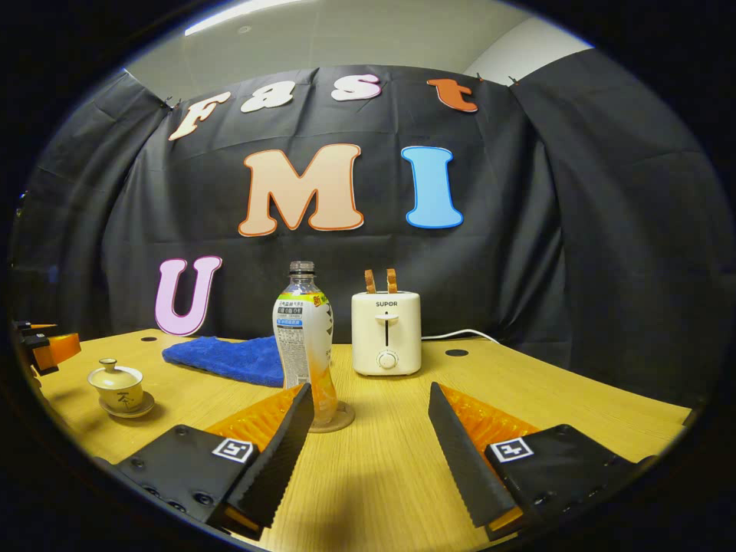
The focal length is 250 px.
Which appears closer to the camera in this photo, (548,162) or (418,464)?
(418,464)

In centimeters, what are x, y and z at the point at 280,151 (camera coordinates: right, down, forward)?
(-29.4, -47.5, 69.4)

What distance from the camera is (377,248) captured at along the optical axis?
26.27 inches

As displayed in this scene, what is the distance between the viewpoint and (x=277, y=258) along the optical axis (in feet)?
2.242

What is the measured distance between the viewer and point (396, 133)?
67.0cm

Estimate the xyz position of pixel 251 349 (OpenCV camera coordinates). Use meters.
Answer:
(-0.237, 0.168, 0.441)

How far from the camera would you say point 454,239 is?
0.644 metres

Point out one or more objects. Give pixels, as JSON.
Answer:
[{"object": "lid", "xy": [113, 373]}, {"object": "table", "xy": [574, 406]}, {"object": "water bottle", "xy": [303, 337]}]

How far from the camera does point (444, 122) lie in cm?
65.7

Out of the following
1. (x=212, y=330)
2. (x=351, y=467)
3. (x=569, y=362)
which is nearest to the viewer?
(x=351, y=467)

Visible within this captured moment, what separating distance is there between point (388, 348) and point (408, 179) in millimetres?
535

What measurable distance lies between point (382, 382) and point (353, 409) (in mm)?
106

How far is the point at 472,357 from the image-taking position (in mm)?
489

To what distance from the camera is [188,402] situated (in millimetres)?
241

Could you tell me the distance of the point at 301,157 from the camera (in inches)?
27.15

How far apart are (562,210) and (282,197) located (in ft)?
2.837

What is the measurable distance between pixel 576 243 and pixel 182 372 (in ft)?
3.382
